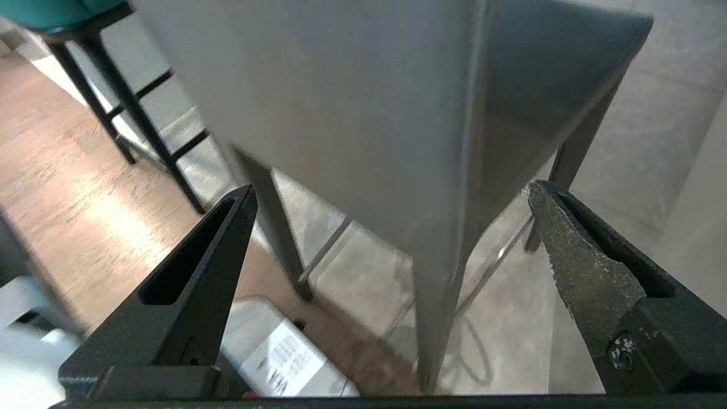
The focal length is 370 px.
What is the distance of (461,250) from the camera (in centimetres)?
27.3

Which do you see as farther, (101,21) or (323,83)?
(101,21)

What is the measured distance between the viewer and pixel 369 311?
0.827 m

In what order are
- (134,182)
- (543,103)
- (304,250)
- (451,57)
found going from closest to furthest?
(451,57), (543,103), (304,250), (134,182)

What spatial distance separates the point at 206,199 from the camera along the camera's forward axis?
110.0 cm

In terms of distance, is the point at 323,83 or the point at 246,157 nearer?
the point at 323,83

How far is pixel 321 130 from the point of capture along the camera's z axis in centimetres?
25.3

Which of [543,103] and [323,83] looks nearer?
[323,83]

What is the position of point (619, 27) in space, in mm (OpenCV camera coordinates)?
(294, -206, 413)

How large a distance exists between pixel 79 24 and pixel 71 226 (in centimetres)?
69.8

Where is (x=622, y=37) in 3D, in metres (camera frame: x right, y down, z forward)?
(0.289, -0.191, 0.404)

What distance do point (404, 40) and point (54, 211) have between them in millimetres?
1433

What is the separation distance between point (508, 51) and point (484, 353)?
58.5 cm

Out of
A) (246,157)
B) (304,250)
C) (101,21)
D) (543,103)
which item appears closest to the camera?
(543,103)

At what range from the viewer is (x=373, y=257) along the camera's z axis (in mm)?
907

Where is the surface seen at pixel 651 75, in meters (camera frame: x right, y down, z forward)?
(0.917, -0.419, 1.149)

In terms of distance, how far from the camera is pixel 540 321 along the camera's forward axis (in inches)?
30.00

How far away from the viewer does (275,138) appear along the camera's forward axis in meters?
0.325

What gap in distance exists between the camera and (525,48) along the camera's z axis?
41.2 cm

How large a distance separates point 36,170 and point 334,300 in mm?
1248

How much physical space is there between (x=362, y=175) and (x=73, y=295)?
42.83 inches

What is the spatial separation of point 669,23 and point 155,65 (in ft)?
5.914

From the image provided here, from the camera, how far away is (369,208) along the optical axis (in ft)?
0.975
